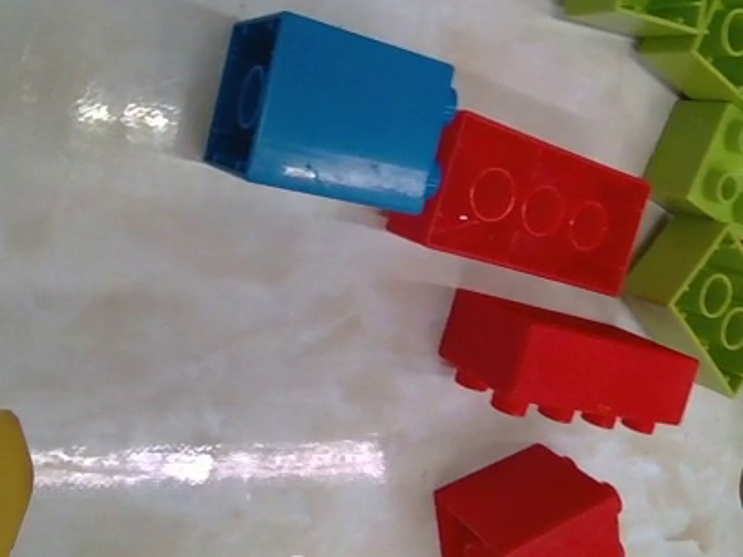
- Is the red brick at <530, 203>'s pixel column index in the image higher than the blue brick at <333, 112>'s?
A: yes
B: no
- A
- In a left-right flipped copy of this picture, which side would the red brick at <530, 203> be on relative to the blue brick at <333, 112>, left or right?
A: right
B: left
- B
